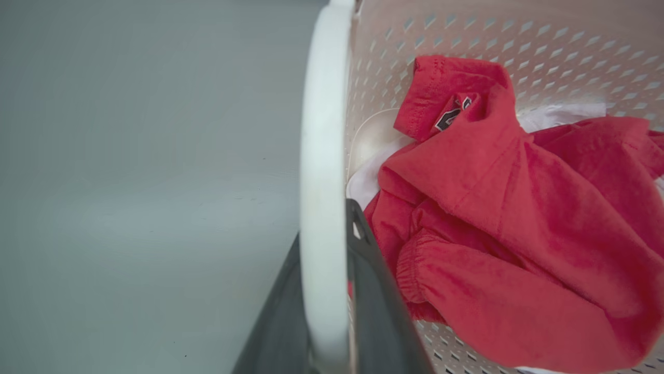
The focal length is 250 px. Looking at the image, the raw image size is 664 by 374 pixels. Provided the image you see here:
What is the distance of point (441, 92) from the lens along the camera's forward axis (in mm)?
172

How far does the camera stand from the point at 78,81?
0.969 ft

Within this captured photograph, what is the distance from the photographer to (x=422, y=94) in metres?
0.17

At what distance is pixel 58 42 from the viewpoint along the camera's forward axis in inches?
11.65

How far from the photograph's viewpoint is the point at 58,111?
0.945 feet

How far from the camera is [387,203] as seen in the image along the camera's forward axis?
0.19 metres

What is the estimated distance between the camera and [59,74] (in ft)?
0.96

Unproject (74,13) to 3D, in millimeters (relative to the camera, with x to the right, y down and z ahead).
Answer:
(-339, -244, 303)

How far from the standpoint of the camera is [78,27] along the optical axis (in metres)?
0.30

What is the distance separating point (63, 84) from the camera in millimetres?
292
